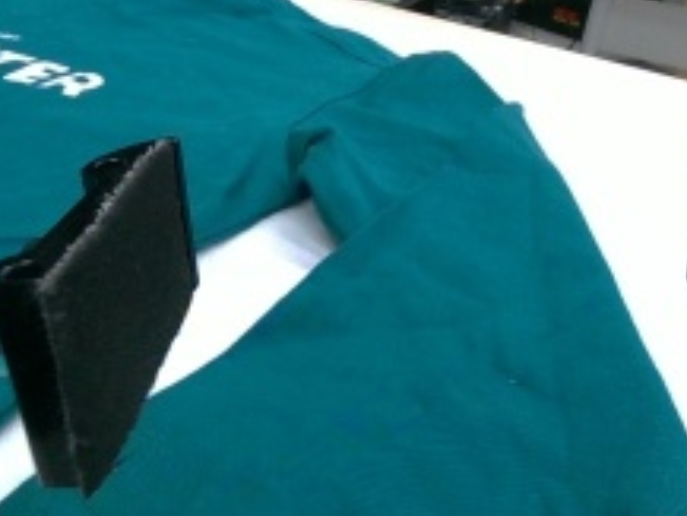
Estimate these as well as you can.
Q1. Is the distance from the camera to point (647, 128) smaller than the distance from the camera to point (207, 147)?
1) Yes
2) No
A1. 2) No

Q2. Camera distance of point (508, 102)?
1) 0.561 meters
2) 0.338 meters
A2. 2) 0.338 meters

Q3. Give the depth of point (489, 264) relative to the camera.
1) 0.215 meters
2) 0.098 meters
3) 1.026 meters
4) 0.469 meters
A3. 1) 0.215 meters

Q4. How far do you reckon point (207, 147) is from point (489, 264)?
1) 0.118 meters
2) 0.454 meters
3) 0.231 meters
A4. 1) 0.118 meters

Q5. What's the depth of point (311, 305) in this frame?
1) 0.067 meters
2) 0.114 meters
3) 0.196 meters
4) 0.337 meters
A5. 3) 0.196 meters

